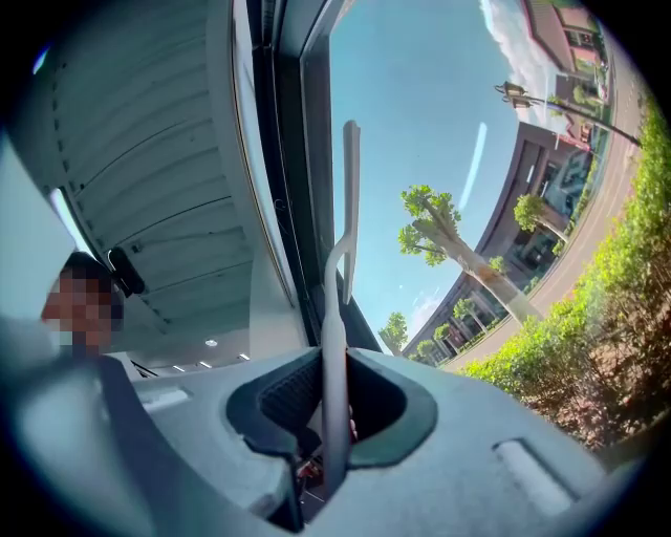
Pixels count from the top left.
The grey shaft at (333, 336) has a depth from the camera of 10.2 cm.
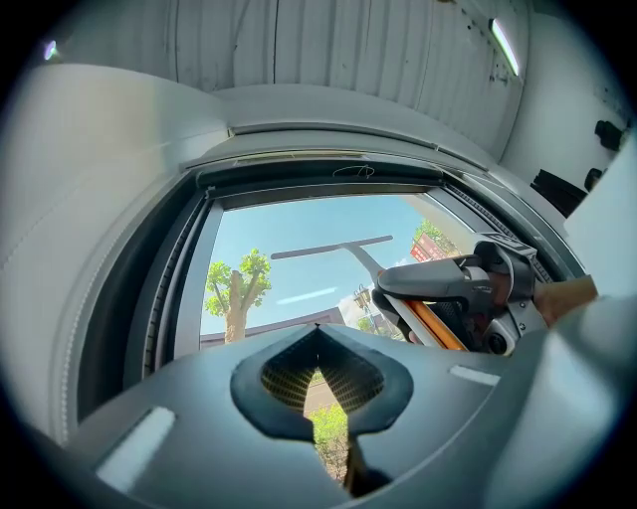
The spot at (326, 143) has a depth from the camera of 27.3 cm.
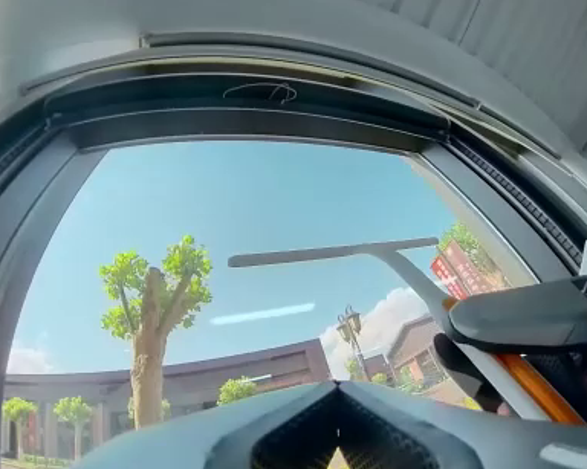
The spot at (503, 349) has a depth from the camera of 6.7 cm.
